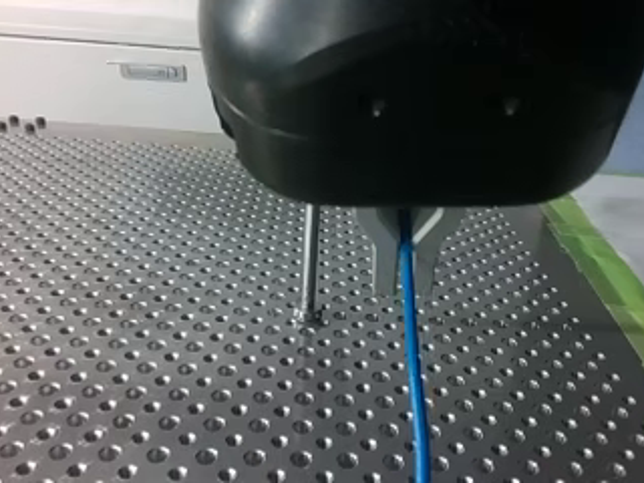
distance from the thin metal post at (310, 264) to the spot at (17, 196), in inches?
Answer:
11.5
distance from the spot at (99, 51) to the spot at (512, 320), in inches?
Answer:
38.8
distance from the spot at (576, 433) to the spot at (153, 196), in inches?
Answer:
15.2
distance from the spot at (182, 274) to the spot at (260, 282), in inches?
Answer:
2.0
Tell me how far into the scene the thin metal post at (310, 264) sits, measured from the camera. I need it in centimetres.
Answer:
35.4
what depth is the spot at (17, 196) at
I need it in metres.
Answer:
0.513
